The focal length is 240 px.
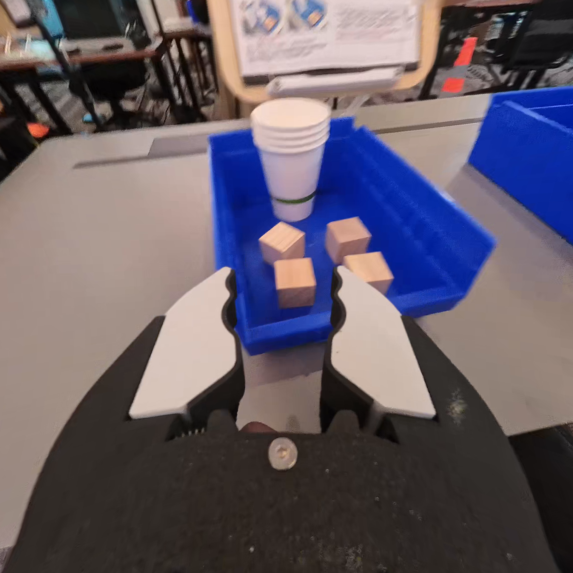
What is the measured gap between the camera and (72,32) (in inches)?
80.36

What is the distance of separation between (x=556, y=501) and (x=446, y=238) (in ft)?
1.140

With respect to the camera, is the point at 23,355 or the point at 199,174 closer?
the point at 23,355

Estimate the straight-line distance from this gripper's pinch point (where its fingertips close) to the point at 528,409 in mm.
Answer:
244

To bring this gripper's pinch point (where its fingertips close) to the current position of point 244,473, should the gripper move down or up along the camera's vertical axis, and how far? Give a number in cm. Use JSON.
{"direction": "down", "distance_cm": 4.5}

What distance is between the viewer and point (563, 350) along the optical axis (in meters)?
0.234

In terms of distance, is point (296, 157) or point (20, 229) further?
point (20, 229)

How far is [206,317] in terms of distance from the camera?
90mm

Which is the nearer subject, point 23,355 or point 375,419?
point 375,419

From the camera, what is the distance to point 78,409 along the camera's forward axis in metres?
0.060

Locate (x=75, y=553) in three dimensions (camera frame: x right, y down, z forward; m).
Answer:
(-0.033, 0.042, 0.038)

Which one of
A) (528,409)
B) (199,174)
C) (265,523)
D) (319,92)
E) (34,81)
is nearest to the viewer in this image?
(265,523)

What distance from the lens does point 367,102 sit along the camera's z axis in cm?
279.6

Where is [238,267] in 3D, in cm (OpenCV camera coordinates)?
(-5.6, -2.3, 28.2)

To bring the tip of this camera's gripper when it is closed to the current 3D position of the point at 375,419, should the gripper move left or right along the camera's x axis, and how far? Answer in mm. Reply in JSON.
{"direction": "right", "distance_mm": 25}

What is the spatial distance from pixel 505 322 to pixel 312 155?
280 mm

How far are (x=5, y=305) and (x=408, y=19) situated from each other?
0.678 m

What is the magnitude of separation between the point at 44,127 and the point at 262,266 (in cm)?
275.2

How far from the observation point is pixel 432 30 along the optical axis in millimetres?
377

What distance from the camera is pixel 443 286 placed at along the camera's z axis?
231mm

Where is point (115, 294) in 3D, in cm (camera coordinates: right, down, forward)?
(-20.8, 1.0, 29.3)

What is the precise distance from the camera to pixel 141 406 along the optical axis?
61 mm

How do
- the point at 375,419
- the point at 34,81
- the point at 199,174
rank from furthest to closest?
1. the point at 34,81
2. the point at 199,174
3. the point at 375,419

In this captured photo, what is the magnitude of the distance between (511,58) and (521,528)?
129.91 inches

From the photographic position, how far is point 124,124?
2.309 metres

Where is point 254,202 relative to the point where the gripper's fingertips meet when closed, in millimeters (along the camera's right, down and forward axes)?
(-52, -130, 254)

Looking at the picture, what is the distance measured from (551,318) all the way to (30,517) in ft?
1.278
